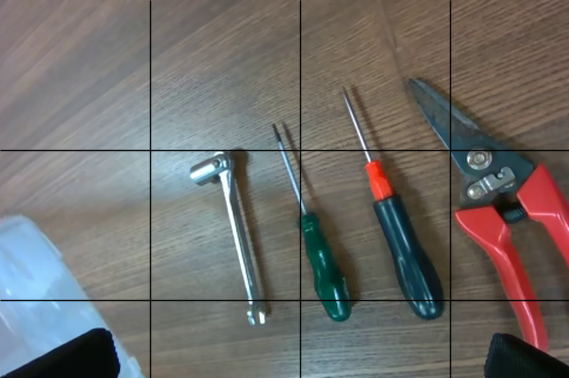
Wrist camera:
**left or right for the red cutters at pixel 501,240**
right

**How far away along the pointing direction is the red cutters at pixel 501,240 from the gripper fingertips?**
~104 mm

